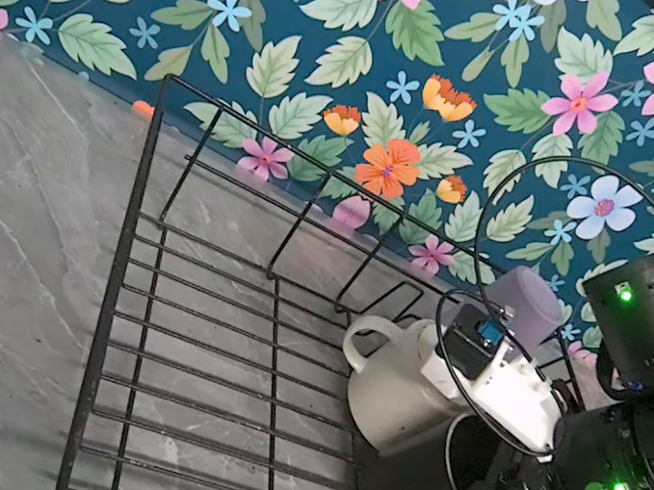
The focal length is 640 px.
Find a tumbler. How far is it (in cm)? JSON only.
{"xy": [530, 296], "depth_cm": 56.4}
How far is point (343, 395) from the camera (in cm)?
58.5
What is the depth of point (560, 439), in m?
0.39
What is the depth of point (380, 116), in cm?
69.1
